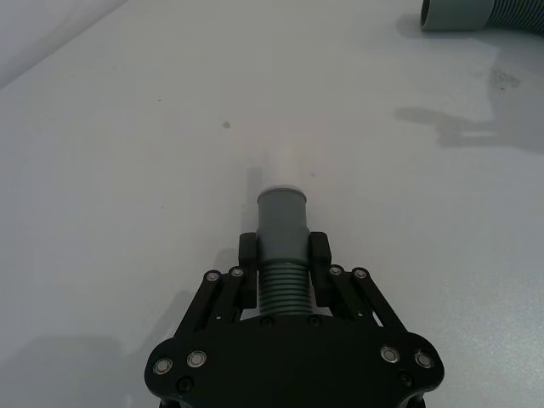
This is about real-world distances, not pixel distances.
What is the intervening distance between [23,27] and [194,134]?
0.516 ft

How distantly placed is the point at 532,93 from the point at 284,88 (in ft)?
0.562

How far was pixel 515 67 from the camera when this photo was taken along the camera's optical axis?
24.1 centimetres

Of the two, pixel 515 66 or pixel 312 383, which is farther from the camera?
pixel 515 66

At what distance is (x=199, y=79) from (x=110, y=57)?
0.076 metres

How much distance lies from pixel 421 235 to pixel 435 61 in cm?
14.5

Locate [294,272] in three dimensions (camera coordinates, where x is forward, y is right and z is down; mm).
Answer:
(156, 11, 31)

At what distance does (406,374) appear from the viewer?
0.100 m

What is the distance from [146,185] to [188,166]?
2.7cm

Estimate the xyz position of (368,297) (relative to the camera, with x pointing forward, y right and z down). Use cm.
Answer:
(14.0, 4.1, 3.9)

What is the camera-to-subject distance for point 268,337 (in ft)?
0.363

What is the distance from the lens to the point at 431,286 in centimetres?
16.5

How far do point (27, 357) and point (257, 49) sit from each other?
236mm

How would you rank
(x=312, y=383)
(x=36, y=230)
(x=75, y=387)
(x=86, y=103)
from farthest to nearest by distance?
(x=86, y=103), (x=36, y=230), (x=75, y=387), (x=312, y=383)

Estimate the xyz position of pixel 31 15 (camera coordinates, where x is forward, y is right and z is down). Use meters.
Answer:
(0.242, -0.175, -0.139)

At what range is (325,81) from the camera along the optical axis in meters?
0.235

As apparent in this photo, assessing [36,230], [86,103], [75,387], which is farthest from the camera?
[86,103]

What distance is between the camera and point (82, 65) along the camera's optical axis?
0.249 metres

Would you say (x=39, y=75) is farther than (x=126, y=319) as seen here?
Yes

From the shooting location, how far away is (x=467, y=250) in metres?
0.175

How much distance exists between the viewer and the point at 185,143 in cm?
21.0

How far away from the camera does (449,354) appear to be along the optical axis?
0.494 ft

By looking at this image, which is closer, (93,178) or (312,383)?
(312,383)
